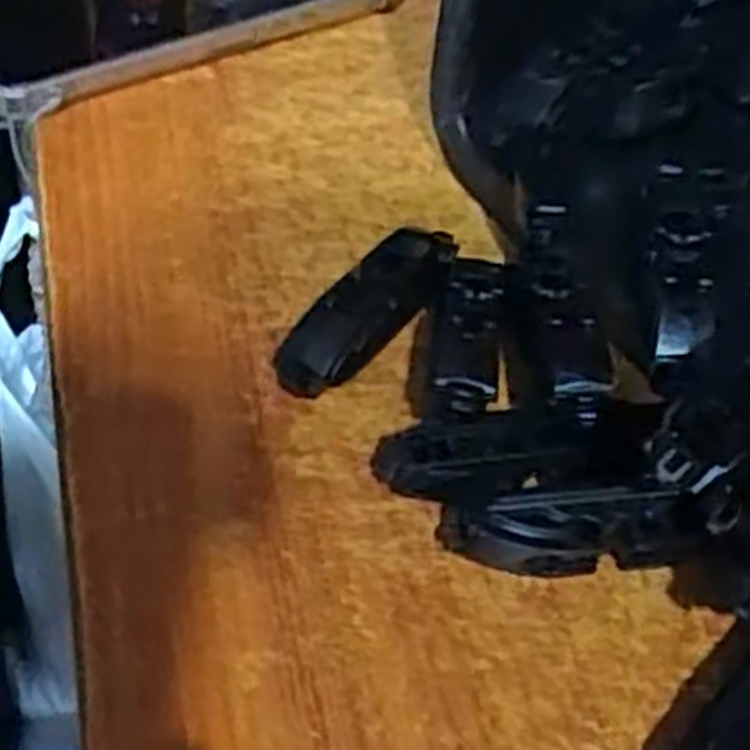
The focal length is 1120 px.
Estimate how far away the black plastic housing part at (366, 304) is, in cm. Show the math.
Edge pixels: (282, 390), (445, 235)
Real size ≈ 6.7 cm
Size in the image = √((445 - 282)² + (390 - 235)²) = 225 px
Depth = focal length × real size / size in the image = 1120 × 6.7 / 225 = 33.4 cm
